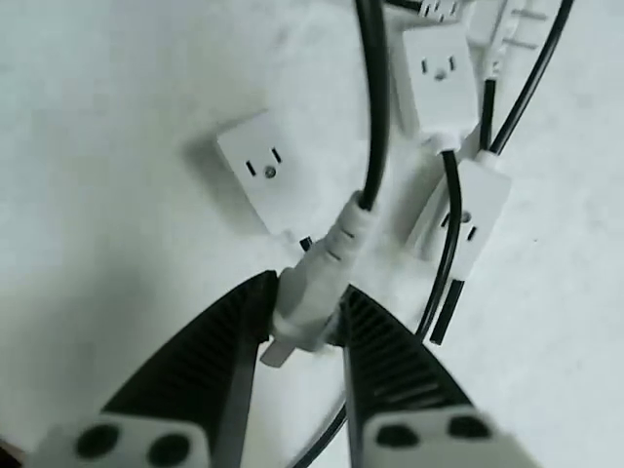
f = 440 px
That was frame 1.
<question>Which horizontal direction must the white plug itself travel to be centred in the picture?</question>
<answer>left</answer>
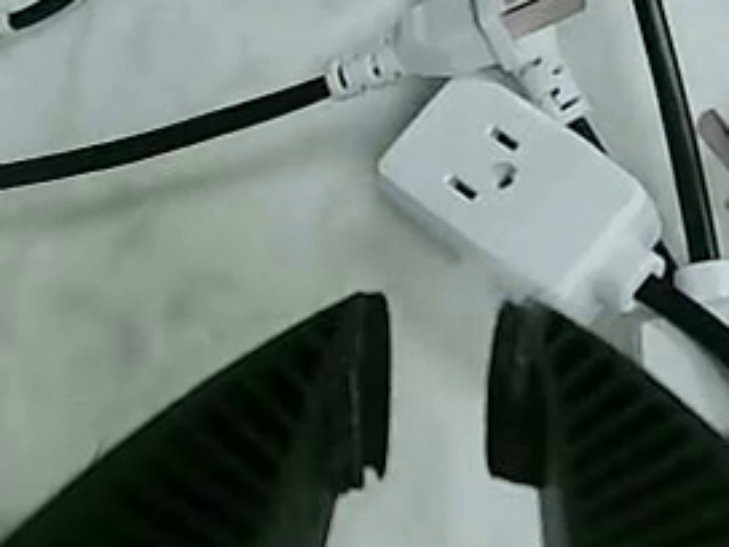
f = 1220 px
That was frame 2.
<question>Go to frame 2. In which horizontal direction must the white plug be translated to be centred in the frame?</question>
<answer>left</answer>
